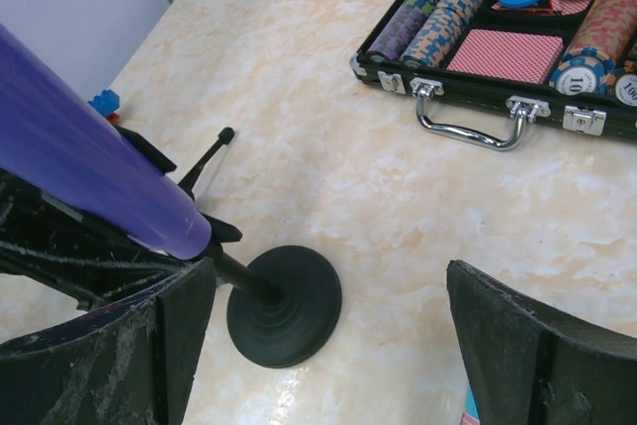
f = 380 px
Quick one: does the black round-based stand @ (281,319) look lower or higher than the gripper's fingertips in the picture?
lower
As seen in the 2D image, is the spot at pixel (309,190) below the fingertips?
no
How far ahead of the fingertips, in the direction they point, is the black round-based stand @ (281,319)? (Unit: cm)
6.3
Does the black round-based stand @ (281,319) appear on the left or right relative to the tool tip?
left
